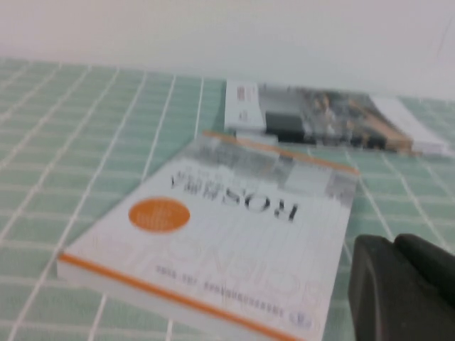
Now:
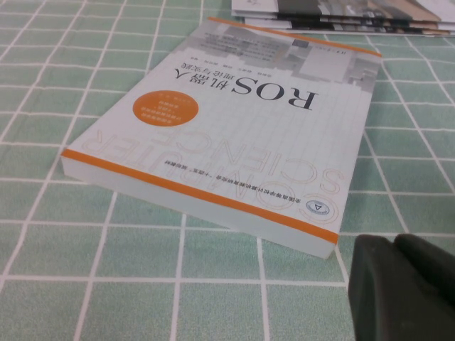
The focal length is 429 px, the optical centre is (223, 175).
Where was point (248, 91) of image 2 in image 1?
[237, 201]
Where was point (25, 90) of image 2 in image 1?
[26, 191]
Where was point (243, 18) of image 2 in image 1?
[235, 131]
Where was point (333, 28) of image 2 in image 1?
[316, 144]
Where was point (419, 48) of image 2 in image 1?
[394, 166]
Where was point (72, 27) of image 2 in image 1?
[77, 134]
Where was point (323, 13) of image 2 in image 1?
[306, 130]
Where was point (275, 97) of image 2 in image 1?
[262, 208]
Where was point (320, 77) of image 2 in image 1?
[303, 190]
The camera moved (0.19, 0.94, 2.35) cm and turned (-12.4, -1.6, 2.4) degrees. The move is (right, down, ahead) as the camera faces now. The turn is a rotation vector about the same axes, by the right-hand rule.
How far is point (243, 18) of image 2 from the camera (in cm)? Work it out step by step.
In image 1: (235, 131)
Lens distortion: small
Without the rotation = (235, 131) rotated by (12.4, 1.6, -2.4) degrees = (244, 33)
Parallax in y = 33 − 18 = 15 px
Pixels from centre = 33 − 175 = -142 px
Depth = (focal length × move down − pixels from centre × move ahead) ÷ parallax = (429 × 0.94 − (-142) × 2.35) ÷ 15 = (403.26 − (-333.7)) ÷ 15 = 736.96 ÷ 15 = 49.1 cm
